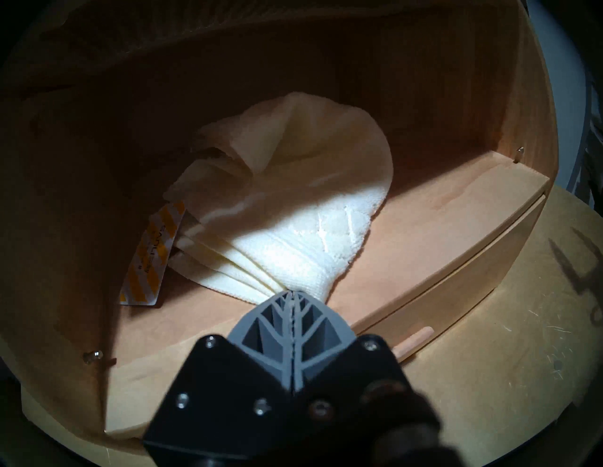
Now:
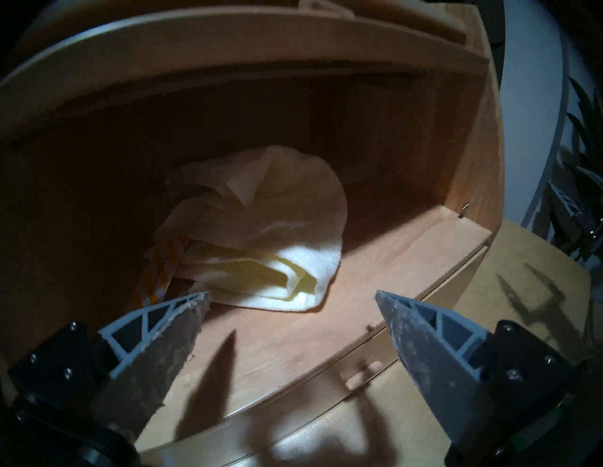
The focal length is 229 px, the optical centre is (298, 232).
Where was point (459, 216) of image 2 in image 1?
[514, 161]
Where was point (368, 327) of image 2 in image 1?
[419, 279]
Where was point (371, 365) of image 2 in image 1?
[419, 332]
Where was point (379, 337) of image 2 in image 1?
[431, 294]
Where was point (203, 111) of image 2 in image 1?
[222, 72]
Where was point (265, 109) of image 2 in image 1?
[287, 65]
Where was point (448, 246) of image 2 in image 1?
[506, 191]
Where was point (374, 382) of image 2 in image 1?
[420, 354]
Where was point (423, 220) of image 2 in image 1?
[475, 165]
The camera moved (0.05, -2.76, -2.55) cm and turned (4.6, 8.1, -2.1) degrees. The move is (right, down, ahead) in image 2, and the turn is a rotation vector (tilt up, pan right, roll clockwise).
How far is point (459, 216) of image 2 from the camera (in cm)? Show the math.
Same point in image 1: (514, 161)
Lens distortion: too large to triangulate
Depth ~ 25.1 cm
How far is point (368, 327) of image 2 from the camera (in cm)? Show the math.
Same point in image 1: (419, 279)
Lens distortion: small
With the camera's turn undone = (419, 279) rotated by (-4.6, -8.1, 2.1) degrees = (380, 299)
Shift in y = 299 - 327 = -28 px
Pixels from centre = 299 - 232 = 67 px
Depth = (focal length * move down - pixels from centre * move ahead) / shift = (229 * (-2.76) - 67 * (-2.55)) / (-28) = (-632.04 - (-170.85)) / (-28) = -461.19 / (-28) = 16.5 cm
